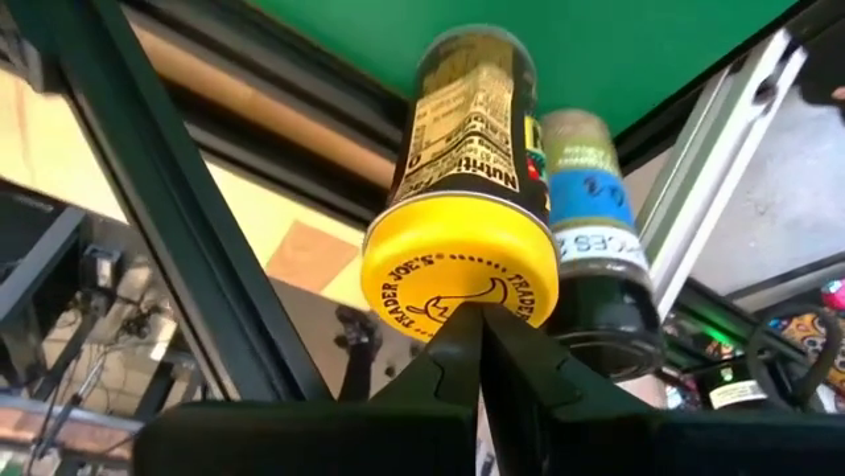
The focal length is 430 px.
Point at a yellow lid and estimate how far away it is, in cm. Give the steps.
Location: (458, 249)
Endpoints: (362, 277), (554, 251)
Size in pixels = √((554 − 362)² + (277 − 251)²) = 194 px
Real size ≈ 4.8 cm
Distance = focal length × real size ÷ size in pixels = 430 × 4.8 ÷ 194 = 10.6 cm
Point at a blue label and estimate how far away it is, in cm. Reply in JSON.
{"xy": [588, 196], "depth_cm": 14.9}
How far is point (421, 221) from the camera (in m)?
0.100
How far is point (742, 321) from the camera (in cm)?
29.5
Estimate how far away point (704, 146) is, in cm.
16.1
